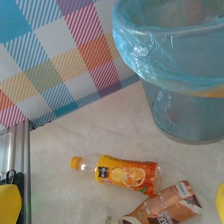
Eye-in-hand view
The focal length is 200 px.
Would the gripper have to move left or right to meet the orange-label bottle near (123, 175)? Right, judging by the image.
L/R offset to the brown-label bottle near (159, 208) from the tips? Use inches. That's 2.9 in to the right.
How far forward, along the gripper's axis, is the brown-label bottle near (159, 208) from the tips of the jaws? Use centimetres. About 16.1 cm, forward only.
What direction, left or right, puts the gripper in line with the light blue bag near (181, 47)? Right, I think.
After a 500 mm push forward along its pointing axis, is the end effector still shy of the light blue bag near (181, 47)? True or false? false
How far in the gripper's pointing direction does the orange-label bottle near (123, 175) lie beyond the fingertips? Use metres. That'd be 0.228 m.
